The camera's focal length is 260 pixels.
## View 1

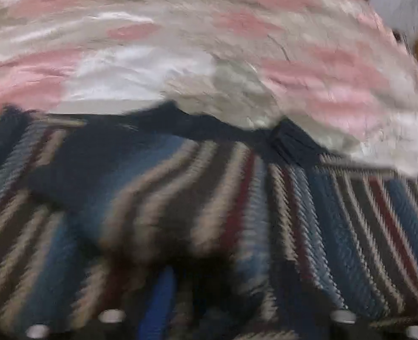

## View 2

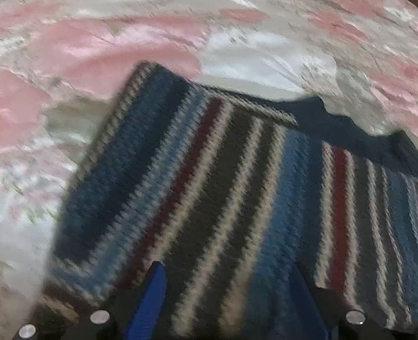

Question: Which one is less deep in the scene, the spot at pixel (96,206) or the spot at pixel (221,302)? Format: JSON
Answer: {"value": "spot at pixel (221,302)"}

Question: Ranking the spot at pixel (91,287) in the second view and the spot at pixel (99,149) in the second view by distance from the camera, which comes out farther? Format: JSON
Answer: {"value": "spot at pixel (99,149) in the second view"}

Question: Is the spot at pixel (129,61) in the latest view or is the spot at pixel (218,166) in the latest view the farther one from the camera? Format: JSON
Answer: {"value": "spot at pixel (129,61) in the latest view"}

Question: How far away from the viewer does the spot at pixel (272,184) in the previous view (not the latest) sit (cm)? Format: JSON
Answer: {"value_cm": 21.6}

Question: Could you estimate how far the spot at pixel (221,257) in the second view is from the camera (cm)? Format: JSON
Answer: {"value_cm": 13.0}

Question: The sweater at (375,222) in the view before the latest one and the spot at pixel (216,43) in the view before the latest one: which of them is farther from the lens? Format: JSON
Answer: {"value": "spot at pixel (216,43) in the view before the latest one"}

